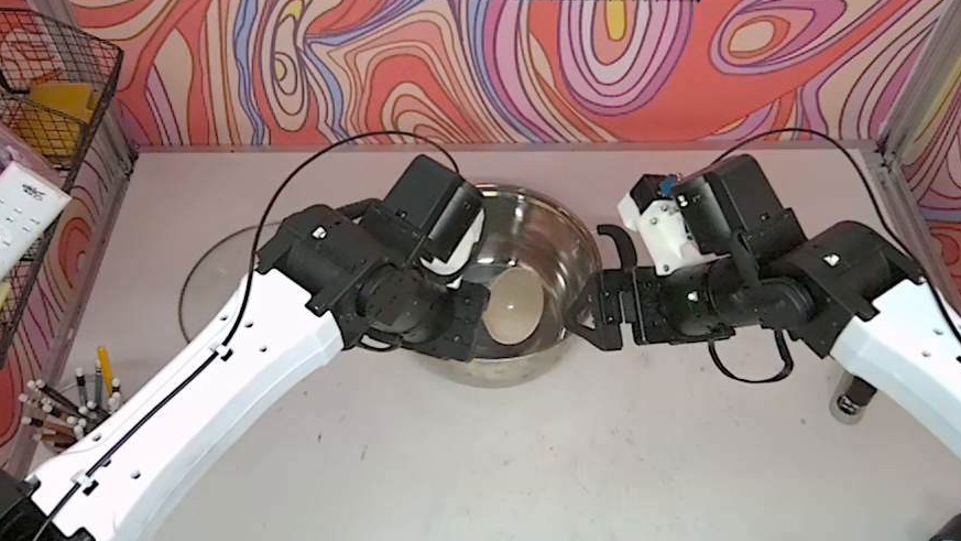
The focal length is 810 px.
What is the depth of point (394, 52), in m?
1.13
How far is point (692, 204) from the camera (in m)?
0.60
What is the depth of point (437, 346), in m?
0.66
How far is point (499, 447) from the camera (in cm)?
93.5
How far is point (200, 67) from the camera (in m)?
1.16
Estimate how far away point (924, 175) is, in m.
1.20
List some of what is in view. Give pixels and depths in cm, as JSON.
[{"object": "yellow object in basket", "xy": [53, 114], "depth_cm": 79.2}, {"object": "white remote control", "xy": [7, 219], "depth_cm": 69.3}]
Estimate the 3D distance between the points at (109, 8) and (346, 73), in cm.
32.0
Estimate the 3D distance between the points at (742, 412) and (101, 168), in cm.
96.6
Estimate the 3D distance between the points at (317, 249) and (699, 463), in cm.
60.2
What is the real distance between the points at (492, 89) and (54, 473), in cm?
86.4
